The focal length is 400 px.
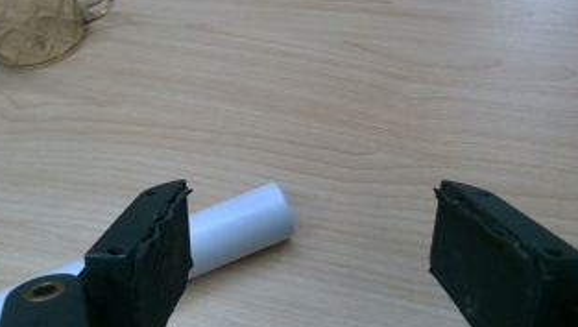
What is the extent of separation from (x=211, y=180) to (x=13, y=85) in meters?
0.17

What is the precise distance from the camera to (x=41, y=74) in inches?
10.52

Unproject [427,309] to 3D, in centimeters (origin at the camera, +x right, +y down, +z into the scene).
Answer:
(5.5, 5.8, 15.7)

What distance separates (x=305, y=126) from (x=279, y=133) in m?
0.01

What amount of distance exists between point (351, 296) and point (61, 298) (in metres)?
0.12

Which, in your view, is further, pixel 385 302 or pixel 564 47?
pixel 564 47

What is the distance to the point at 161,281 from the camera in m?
0.08

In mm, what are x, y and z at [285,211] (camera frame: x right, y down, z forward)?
(-2, 20, 164)

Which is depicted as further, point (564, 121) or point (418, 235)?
point (564, 121)

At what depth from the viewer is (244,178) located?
0.664ft

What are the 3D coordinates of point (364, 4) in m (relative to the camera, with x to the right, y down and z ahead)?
(0.056, -0.117, 0.303)

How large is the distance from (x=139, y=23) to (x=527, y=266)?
30.6 centimetres

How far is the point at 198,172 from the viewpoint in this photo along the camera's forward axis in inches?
8.12

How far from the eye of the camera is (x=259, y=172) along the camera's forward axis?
205 millimetres

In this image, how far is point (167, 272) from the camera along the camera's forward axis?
0.08 meters

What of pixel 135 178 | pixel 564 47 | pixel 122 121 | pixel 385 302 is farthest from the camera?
pixel 564 47

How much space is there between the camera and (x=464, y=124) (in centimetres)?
22.0

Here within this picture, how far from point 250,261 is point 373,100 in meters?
0.12

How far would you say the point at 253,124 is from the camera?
227 millimetres

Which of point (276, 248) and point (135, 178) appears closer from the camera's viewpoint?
point (276, 248)

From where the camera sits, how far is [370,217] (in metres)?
0.18

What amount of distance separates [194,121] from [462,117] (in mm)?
150

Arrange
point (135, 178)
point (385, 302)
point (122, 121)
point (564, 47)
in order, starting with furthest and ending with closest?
point (564, 47), point (122, 121), point (135, 178), point (385, 302)
